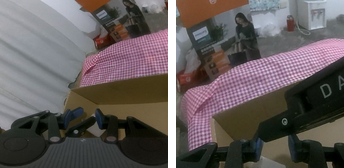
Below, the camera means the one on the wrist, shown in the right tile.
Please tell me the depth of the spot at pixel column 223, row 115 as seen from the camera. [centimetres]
17.8

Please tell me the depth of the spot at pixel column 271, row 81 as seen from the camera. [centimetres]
34.7

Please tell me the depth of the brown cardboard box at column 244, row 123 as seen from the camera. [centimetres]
19.6

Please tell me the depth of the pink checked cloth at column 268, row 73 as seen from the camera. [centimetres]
35.6

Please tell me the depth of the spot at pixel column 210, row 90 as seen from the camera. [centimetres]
34.2

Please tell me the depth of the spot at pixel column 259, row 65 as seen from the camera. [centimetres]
37.4

